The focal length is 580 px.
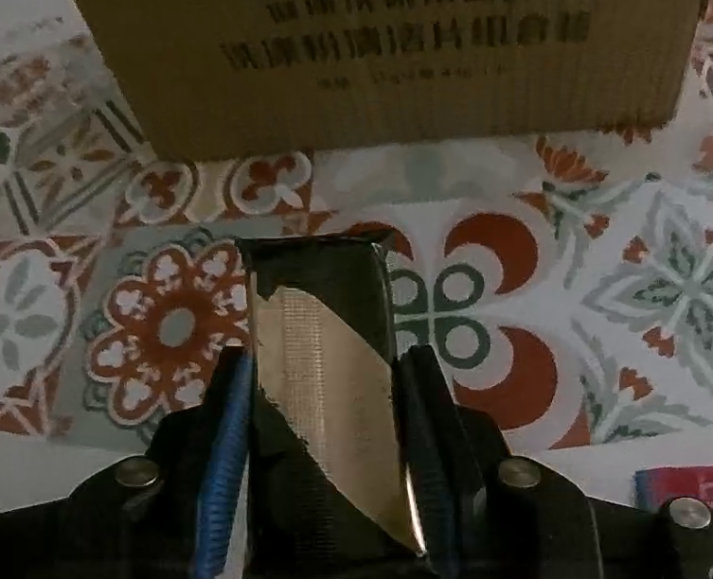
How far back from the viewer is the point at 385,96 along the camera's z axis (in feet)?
0.689

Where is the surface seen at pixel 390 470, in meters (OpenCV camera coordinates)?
(0.006, 0.031, 0.095)

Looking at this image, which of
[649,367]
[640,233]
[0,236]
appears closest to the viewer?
[649,367]

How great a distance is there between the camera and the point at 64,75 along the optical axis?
0.325 meters

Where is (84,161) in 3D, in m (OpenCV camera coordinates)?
(-0.138, -0.062, 0.269)

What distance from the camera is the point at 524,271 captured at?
19.2 centimetres

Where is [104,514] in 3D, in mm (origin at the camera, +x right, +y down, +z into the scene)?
(-30, 29, 63)

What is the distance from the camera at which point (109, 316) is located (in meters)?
0.211

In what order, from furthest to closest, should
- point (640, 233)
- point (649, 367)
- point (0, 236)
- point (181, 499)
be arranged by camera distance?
1. point (0, 236)
2. point (640, 233)
3. point (649, 367)
4. point (181, 499)

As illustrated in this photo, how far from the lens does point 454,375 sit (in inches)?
6.95

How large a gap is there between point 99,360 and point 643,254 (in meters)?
0.198

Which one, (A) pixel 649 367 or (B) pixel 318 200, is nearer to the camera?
(A) pixel 649 367

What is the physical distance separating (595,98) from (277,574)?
0.196m

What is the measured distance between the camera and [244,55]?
0.195 metres

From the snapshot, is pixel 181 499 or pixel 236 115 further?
pixel 236 115

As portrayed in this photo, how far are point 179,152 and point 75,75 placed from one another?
148 mm

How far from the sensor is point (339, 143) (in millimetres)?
233

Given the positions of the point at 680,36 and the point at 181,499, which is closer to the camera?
the point at 181,499

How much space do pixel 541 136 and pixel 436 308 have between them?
0.291ft

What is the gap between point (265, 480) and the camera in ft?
0.307

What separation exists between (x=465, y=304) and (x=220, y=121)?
0.399 feet

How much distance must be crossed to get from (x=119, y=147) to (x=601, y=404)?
0.797ft

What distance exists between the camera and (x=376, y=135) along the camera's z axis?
8.99 inches
